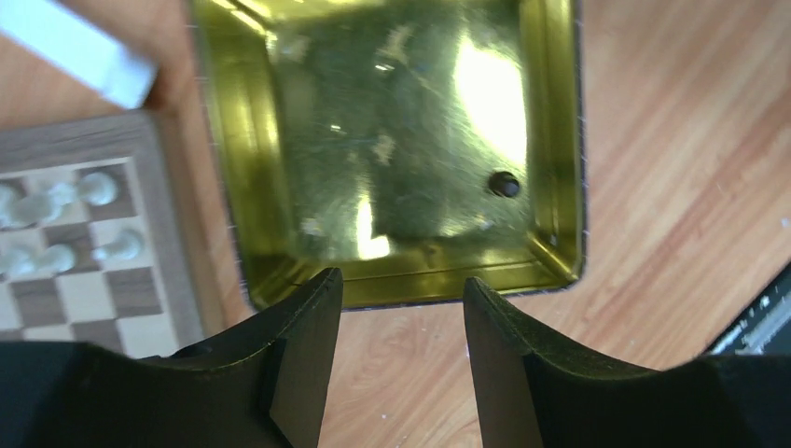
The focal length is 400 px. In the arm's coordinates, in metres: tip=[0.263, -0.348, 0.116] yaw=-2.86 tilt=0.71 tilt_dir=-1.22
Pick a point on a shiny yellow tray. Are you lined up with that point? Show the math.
Shiny yellow tray: at (394, 105)
Where the gripper would land if lowered vertically: (413, 233)
Error right in the image ≈ -0.012 m
Error up in the image ≈ 0.074 m
Image right, in the arm's axes = (cos(yaw), sin(yaw)) = (cos(-2.86), sin(-2.86)) = (-0.961, -0.278)
Image up, in the arm's axes = (-sin(yaw), cos(yaw)) = (0.278, -0.961)
Move = error right × image right + error up × image up = -0.012 × (-0.961, -0.278) + 0.074 × (0.278, -0.961) = (0.032, -0.068) m
Target = tip + move = (0.263, -0.348) + (0.032, -0.068) = (0.295, -0.416) m
Length of the move = √(0.032² + (-0.068)²) = 0.075 m
Lined up (within 0.02 m)? 0.075 ≥ 0.02, so no
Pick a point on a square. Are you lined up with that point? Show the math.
Square: at (86, 299)
Where the gripper would land if lowered vertically: (413, 233)
Error right in the image ≈ -0.194 m
Error up in the image ≈ -0.041 m
Image right, in the arm's axes = (cos(yaw), sin(yaw)) = (cos(-2.86), sin(-2.86)) = (-0.961, -0.278)
Image up, in the arm's axes = (-sin(yaw), cos(yaw)) = (0.278, -0.961)
Move = error right × image right + error up × image up = -0.194 × (-0.961, -0.278) + (-0.041) × (0.278, -0.961) = (0.175, 0.093) m
Target = tip + move = (0.263, -0.348) + (0.175, 0.093) = (0.438, -0.255) m
Length of the move = √(0.175² + 0.093²) = 0.198 m
Lined up (within 0.02 m)? 0.198 ≥ 0.02, so no
